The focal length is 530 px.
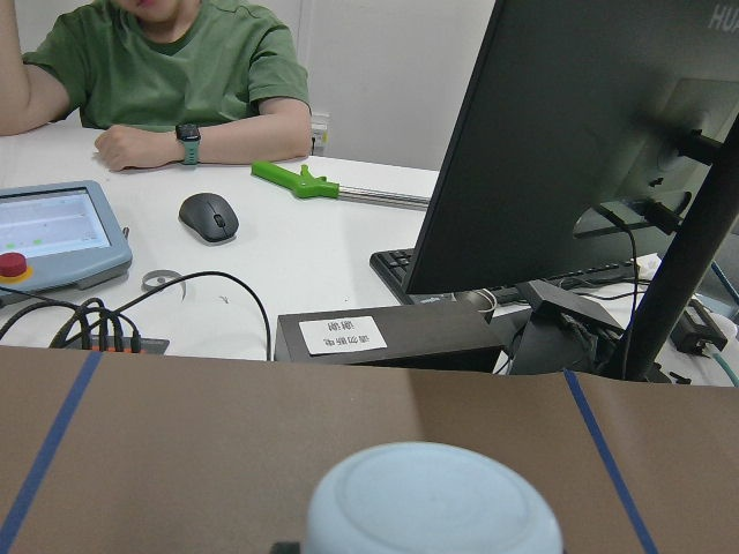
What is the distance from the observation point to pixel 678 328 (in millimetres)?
727

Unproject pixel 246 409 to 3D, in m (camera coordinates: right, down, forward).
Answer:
(-0.092, 0.099, 0.396)

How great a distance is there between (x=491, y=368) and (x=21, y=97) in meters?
0.87

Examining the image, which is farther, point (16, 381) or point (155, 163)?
point (155, 163)

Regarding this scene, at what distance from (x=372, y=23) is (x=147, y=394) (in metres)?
1.99

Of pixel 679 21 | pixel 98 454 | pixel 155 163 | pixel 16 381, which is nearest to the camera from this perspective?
pixel 98 454

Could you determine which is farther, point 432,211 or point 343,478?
point 432,211

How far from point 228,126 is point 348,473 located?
2.844 feet

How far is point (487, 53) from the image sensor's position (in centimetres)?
36.3

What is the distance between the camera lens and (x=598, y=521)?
0.37m

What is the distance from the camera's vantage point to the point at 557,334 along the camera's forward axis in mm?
637

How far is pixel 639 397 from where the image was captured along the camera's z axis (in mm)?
478

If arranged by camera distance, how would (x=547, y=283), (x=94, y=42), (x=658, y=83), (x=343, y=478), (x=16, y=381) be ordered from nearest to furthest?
(x=343, y=478)
(x=16, y=381)
(x=658, y=83)
(x=547, y=283)
(x=94, y=42)

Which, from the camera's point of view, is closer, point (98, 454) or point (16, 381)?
point (98, 454)

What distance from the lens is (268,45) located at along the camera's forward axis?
1039mm

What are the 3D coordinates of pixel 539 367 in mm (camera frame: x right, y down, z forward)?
(188, 103, 595)

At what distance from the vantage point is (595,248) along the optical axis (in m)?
0.58

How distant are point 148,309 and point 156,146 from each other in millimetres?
379

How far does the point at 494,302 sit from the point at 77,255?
1.641 ft

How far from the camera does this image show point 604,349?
645 mm

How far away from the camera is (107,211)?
71.1 centimetres

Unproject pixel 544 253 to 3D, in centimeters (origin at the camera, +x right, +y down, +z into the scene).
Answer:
(17.5, -2.2, 53.9)

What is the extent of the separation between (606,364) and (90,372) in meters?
0.54
